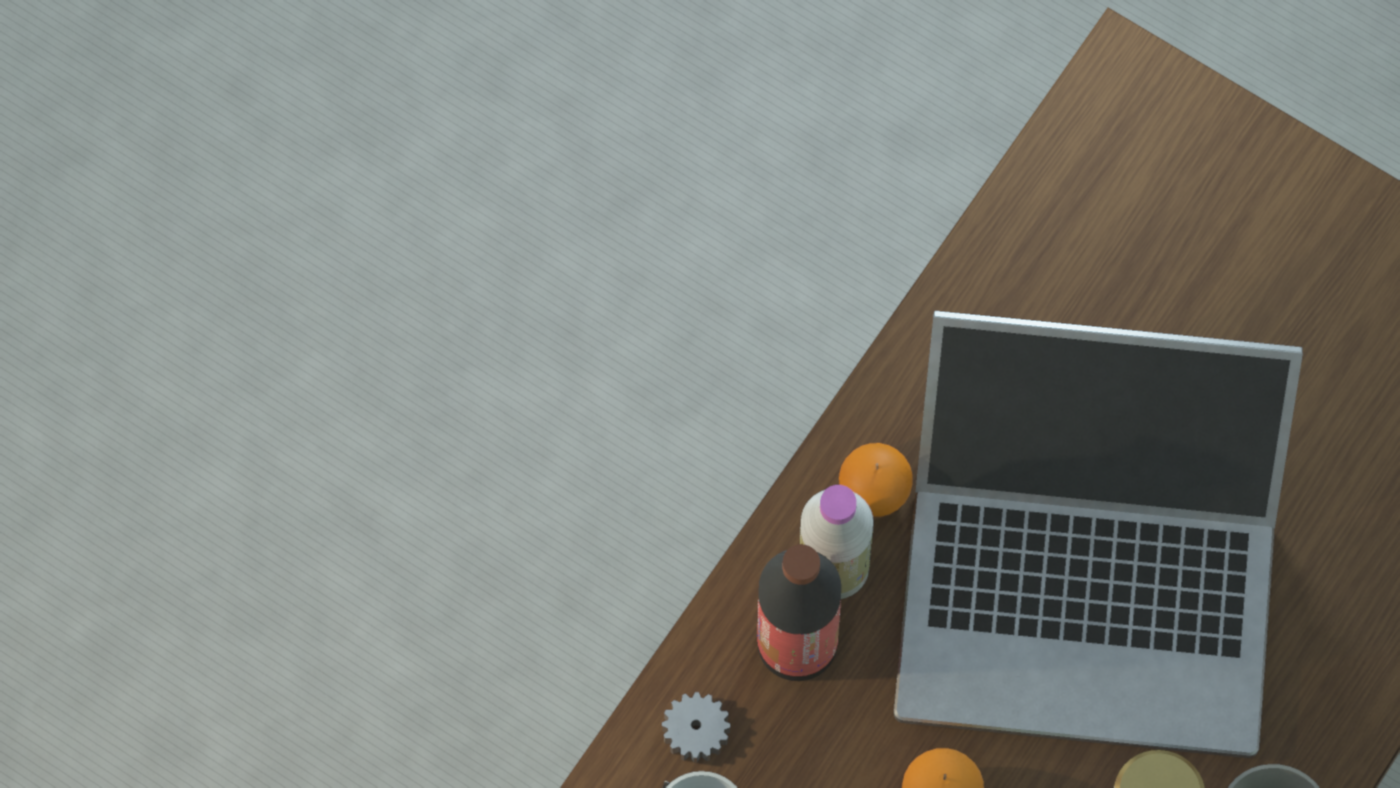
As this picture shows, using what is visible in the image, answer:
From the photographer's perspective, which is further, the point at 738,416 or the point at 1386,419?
the point at 738,416

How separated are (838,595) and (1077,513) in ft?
0.908

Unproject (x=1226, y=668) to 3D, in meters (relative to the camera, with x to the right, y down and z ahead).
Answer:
(0.441, 0.230, 4.203)

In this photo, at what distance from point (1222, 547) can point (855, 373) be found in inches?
13.72

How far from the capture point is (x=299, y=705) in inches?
192.01

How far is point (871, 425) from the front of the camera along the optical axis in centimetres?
429.3

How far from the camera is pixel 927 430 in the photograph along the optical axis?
4218 millimetres

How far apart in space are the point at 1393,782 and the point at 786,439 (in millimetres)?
683

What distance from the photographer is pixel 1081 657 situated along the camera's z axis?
165.62 inches

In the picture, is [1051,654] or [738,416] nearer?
[1051,654]

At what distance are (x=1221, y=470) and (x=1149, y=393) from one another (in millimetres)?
101

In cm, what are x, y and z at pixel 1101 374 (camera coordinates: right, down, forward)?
(33.3, -1.6, 416.4)

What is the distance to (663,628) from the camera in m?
4.903

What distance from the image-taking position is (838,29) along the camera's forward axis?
5.129 metres

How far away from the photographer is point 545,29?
16.830 feet

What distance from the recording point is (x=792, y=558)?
4.026m

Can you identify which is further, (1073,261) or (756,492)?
(756,492)
